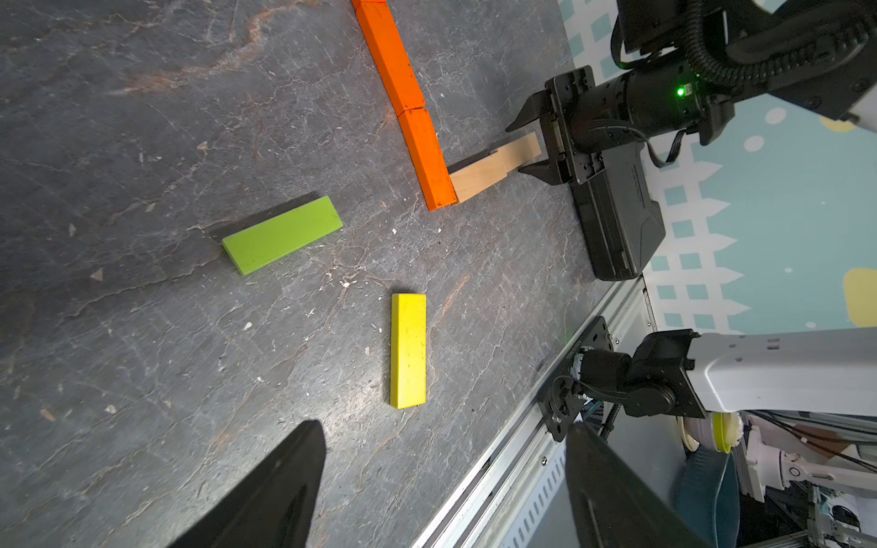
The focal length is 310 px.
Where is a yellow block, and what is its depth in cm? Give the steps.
Position in the image: (409, 305)
Opposite edges: (391, 351), (425, 351)
Apparent size = 425 - 391 = 34 px
Actual size ≈ 3.1 cm
Depth = focal length · actual size / apparent size = 310 · 3.1 / 34 = 28.3 cm
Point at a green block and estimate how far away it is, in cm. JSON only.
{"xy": [269, 240], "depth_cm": 20.4}
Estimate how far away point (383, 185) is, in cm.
27.6
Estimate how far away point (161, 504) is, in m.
0.170
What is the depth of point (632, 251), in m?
0.465
